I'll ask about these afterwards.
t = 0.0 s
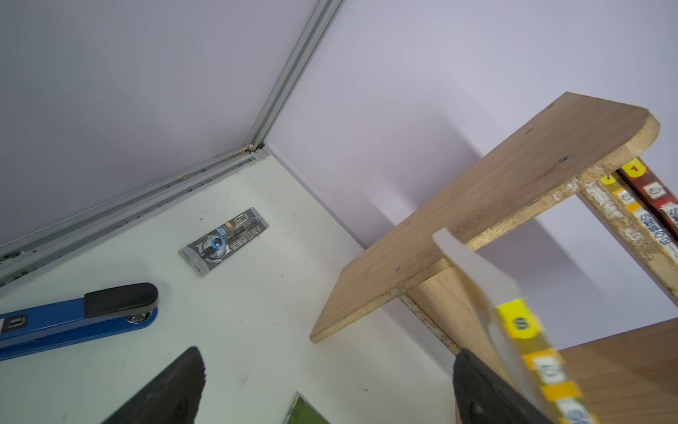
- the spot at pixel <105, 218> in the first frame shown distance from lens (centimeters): 36.7
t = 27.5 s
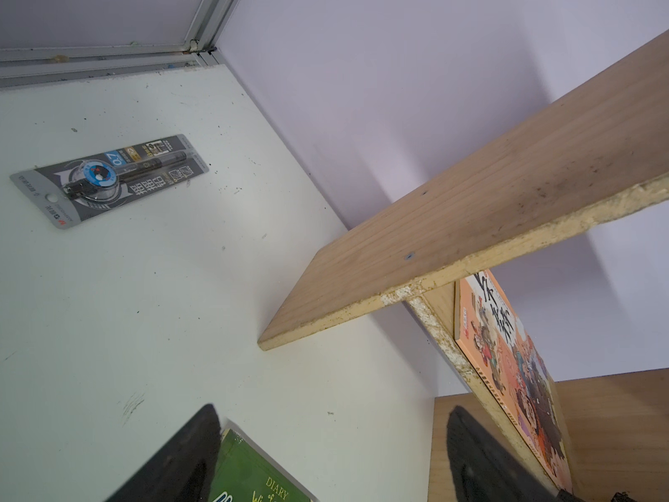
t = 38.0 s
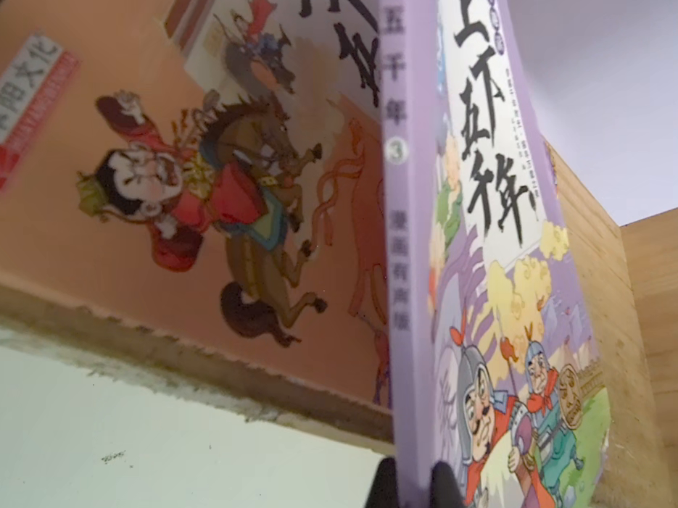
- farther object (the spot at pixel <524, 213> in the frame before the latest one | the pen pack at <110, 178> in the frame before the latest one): pen pack at <110, 178> in the frame before the latest one
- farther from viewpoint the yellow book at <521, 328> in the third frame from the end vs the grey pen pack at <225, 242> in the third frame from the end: grey pen pack
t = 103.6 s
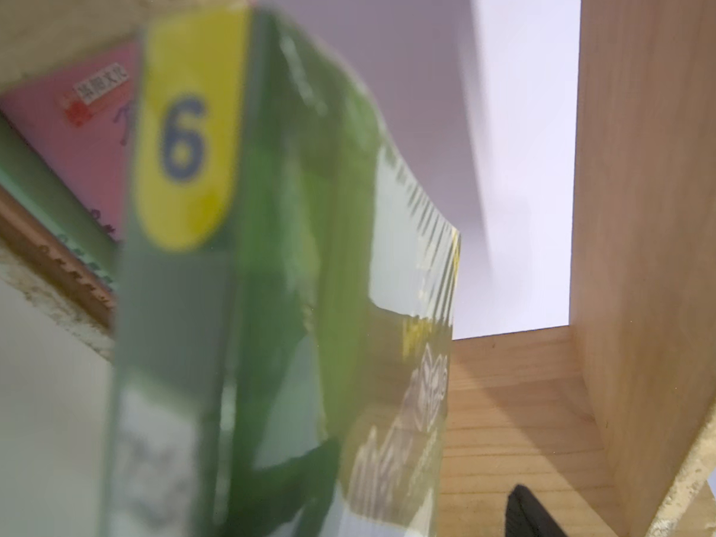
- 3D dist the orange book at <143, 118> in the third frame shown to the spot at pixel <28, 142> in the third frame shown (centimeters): 2.2
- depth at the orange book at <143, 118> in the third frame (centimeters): 10.9
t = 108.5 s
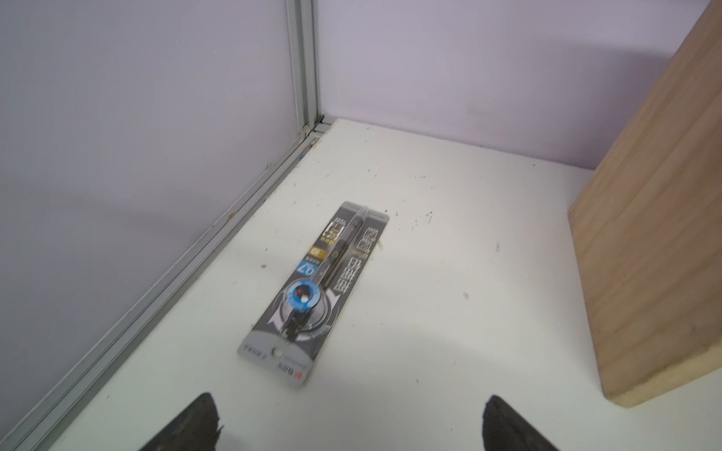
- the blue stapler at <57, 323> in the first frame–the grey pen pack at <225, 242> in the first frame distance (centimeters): 23.4
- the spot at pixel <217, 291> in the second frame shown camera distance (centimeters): 33.2
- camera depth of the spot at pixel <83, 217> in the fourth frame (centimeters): 12.5
